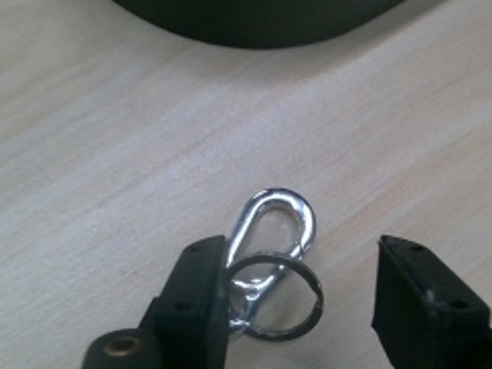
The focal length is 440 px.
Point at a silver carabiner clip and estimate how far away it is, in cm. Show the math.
Pixel: (254, 288)
Edges: (266, 189), (279, 338)
Apparent size = sqrt((279 - 266)^2 + (338 - 189)^2) = 150 px
Actual size ≈ 4.6 cm
Distance from the camera = focal length * actual size / apparent size = 440 * 4.6 / 150 = 13.5 cm
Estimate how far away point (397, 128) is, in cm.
14.8
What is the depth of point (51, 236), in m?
0.125
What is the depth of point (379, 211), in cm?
14.3
